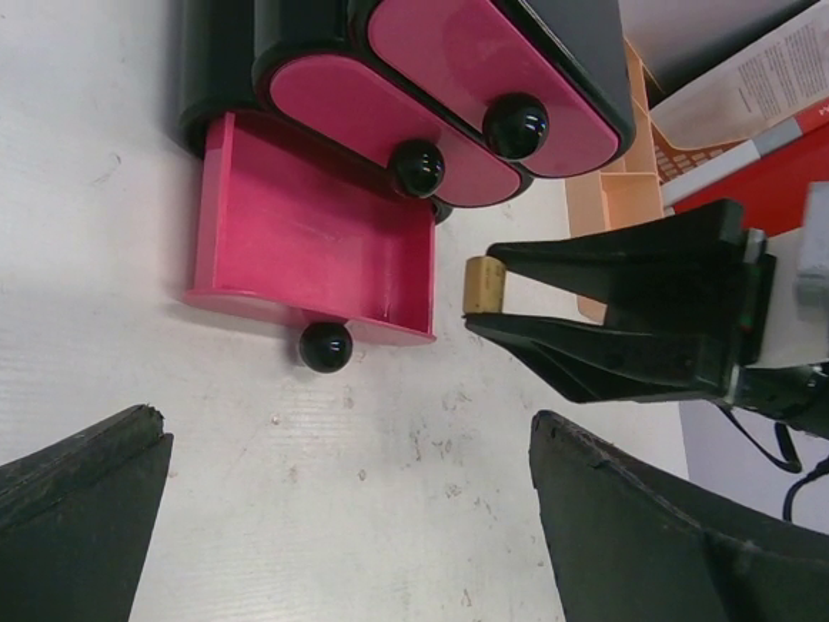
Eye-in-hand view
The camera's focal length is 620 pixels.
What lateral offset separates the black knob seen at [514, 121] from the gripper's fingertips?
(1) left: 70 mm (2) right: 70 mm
(2)
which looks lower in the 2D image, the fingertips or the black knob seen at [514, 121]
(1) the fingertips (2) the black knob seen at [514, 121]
(1)
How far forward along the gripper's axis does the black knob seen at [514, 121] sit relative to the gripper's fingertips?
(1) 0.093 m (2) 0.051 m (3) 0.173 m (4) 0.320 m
(3)
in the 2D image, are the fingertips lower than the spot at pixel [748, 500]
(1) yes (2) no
(2)
